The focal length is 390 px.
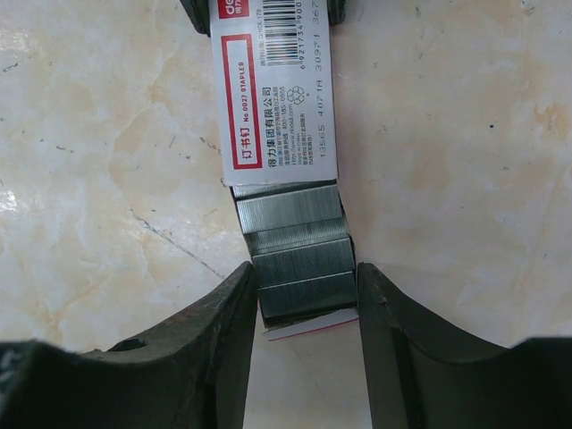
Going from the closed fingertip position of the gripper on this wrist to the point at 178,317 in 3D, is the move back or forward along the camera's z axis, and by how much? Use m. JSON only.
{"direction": "back", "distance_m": 0.055}

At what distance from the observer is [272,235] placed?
138 millimetres

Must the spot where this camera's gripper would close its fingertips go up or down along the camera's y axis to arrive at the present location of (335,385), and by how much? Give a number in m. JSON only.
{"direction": "down", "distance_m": 0.050}

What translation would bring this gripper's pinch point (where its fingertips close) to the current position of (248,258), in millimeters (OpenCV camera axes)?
(-24, -4, 4)

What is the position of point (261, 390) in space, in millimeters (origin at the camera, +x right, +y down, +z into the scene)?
(-10, 74, 163)

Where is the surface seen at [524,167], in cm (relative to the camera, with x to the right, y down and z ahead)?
(8.9, -1.8, 13.6)

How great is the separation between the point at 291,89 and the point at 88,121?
7.7 cm

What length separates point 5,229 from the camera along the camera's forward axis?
0.522 ft

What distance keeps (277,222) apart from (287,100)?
0.135ft

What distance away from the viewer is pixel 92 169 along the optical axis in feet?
0.497

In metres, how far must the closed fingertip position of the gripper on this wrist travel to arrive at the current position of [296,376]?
0.048

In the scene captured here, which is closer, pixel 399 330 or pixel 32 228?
pixel 399 330

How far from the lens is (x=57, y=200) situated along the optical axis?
15.5 cm

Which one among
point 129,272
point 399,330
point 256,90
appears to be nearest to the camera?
point 399,330

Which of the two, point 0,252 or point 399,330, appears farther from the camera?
point 0,252

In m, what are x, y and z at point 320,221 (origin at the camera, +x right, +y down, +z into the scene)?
(0.012, 0.002, 0.136)

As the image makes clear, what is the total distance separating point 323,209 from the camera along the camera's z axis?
0.443ft

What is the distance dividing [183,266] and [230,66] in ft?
0.253

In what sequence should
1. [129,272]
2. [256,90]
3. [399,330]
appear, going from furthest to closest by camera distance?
[129,272] → [256,90] → [399,330]

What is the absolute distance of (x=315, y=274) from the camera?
140mm

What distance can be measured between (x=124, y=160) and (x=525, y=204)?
152 millimetres

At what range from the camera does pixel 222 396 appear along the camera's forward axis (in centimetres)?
8.1

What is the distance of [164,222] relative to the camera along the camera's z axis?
15.3cm

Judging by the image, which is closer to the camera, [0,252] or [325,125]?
[325,125]

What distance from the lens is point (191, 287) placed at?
0.515ft

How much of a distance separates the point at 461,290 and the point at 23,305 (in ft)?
0.579

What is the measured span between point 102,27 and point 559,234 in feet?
0.607
